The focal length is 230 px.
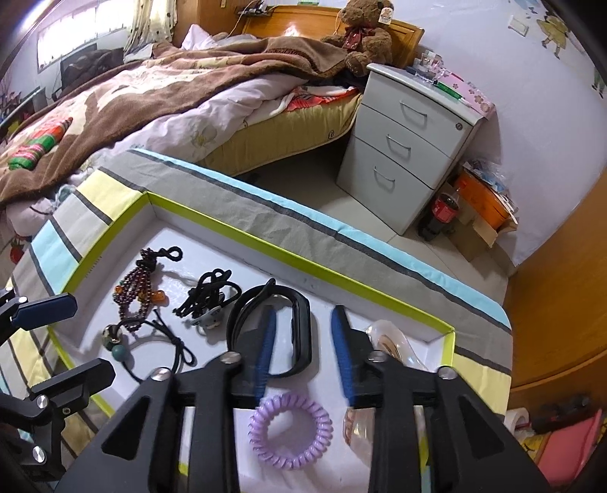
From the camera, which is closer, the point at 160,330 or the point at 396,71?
the point at 160,330

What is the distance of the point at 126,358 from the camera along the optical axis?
4.57 inches

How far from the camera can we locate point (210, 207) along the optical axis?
207 millimetres

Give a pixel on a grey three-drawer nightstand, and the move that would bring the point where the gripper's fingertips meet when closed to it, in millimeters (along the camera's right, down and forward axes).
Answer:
[410,151], offset (368, -387, 549)

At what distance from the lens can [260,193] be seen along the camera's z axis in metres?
0.23

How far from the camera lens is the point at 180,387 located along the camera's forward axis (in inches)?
2.48

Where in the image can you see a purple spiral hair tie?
(290, 430)

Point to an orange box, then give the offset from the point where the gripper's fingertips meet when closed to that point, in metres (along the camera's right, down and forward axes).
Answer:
(482, 197), offset (0.743, -0.271, 0.600)

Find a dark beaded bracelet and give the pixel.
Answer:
(135, 290)

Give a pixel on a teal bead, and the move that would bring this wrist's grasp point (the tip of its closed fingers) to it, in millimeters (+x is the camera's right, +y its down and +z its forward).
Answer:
(119, 352), offset (-125, 31, -17)

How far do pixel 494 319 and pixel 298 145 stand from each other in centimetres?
71.9

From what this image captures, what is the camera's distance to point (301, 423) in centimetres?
12.0

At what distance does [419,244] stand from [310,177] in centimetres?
56.9

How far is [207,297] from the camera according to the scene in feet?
0.47

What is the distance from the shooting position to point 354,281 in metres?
0.15

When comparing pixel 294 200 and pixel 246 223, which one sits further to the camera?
pixel 294 200

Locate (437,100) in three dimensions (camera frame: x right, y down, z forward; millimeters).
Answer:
(404, -460, 495)

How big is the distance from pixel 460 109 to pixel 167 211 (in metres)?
0.78

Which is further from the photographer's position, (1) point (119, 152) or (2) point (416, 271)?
(1) point (119, 152)

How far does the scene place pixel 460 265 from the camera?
2.933 feet

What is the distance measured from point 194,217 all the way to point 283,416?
6.15 inches

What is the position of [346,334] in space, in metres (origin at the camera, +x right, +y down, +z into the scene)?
(0.019, 0.034, 0.095)

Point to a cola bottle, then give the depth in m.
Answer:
(442, 212), 0.786 m
